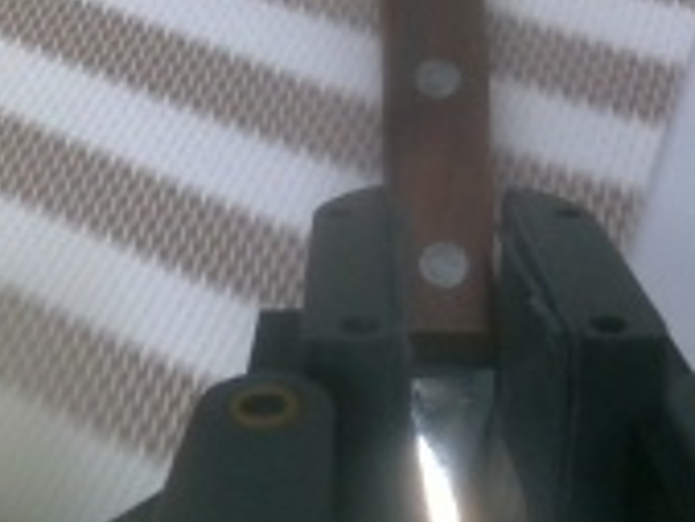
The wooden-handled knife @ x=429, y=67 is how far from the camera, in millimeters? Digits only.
102
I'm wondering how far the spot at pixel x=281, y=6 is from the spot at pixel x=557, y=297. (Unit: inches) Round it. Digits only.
3
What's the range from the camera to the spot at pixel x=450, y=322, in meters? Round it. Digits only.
0.09
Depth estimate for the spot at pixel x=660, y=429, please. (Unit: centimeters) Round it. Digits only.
7
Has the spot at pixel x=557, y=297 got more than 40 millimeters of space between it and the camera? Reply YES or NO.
YES
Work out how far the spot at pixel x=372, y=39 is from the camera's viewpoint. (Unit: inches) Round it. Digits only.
5
